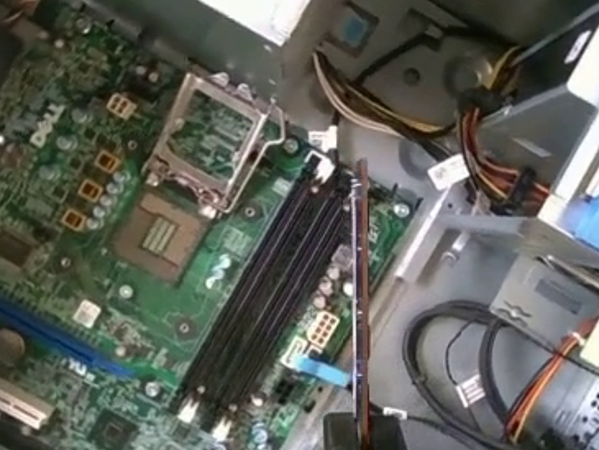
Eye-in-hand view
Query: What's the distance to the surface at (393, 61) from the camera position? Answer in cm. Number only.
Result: 37.4
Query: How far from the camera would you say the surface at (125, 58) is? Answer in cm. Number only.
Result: 36.0
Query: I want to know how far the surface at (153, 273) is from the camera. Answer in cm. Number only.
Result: 36.2
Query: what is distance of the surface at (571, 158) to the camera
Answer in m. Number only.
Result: 0.219
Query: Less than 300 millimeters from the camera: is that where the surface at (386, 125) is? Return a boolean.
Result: false
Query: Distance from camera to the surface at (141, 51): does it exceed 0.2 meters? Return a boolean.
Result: true
